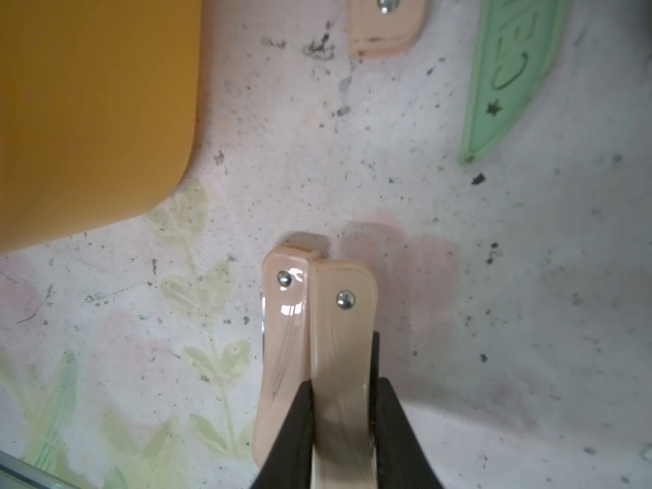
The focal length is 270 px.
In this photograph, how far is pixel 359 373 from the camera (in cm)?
8.6

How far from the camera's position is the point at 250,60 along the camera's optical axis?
9.7 cm

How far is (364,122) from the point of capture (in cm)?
9.0

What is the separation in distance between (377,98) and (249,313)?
9.4cm

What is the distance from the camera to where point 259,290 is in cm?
11.7

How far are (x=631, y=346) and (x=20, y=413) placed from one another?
13.07 inches

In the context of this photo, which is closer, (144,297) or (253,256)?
(253,256)

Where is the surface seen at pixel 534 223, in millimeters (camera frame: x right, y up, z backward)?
(64, 6, -81)

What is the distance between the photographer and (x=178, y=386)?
0.145m

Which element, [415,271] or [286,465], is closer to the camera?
[286,465]

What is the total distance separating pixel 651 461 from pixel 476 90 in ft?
0.411

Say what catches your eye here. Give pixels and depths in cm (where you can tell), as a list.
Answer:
- scuffed floral mat (546, 296): 8.4 cm
- smooth yellow storage box (79, 106)

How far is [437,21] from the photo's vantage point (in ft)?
0.252

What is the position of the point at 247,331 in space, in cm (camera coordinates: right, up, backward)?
(-3.4, -3.6, -12.4)

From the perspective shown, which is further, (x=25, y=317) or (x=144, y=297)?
(x=25, y=317)

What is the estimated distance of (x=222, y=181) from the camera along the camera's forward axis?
111 mm

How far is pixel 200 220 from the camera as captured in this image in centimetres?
11.8

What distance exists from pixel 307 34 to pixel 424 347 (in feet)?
0.358
